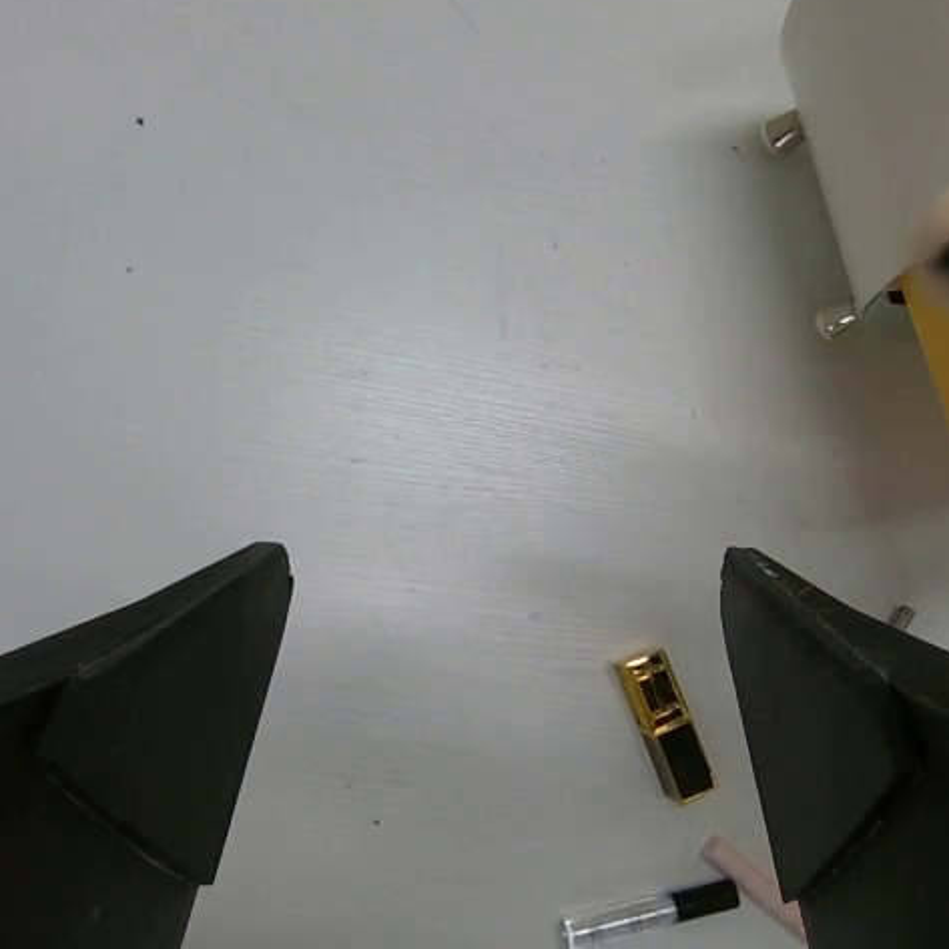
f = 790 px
To move the cream box at (945, 107) off the picture by the shortest route, should it be slid left or right?
Right.
If this photo were cut into a left photo and a right photo, which one, left or right, would the cream box at (945, 107) mostly be missing from?
Left.
